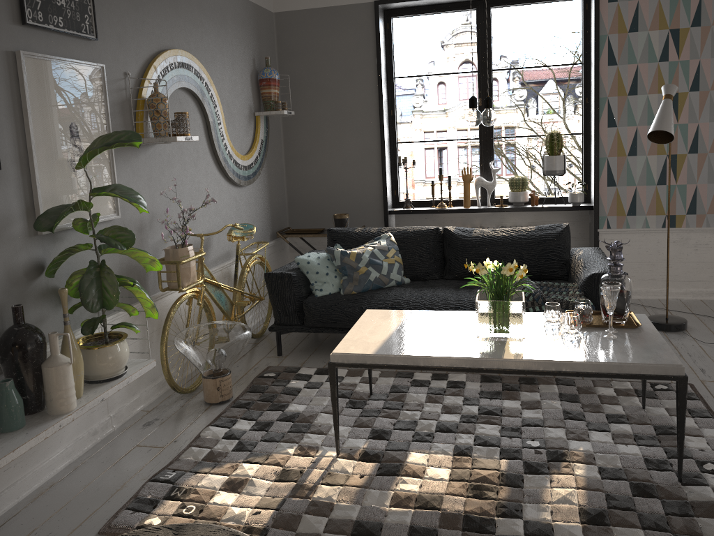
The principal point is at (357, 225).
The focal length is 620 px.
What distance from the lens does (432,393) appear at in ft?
11.3

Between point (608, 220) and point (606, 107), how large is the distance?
93cm

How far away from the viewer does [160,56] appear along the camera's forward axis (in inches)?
146

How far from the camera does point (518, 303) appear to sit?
278 cm

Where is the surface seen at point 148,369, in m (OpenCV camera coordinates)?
(-1.03, 0.71, 3.06)

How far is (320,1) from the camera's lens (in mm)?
5479

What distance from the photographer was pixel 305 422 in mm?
3161

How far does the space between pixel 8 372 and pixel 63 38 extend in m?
1.56

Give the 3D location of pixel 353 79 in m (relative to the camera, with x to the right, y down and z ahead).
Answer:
(-0.03, -1.30, 5.51)

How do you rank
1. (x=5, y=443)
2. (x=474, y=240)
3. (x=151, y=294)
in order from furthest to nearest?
(x=474, y=240) → (x=151, y=294) → (x=5, y=443)

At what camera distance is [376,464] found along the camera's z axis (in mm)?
2722

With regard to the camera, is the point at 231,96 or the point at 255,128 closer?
the point at 231,96

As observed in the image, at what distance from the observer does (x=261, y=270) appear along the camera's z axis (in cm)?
523

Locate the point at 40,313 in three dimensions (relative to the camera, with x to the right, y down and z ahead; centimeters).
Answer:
(-142, 39, 278)

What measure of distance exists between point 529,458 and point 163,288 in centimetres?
230

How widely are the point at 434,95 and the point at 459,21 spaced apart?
423cm

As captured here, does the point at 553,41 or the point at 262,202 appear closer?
the point at 262,202

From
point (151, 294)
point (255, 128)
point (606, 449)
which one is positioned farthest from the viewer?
point (255, 128)

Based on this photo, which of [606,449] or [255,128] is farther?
[255,128]

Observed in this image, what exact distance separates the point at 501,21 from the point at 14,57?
3460 cm

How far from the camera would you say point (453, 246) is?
440 cm

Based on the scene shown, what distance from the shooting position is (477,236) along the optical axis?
4.37m

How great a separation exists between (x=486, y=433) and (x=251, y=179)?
2843mm
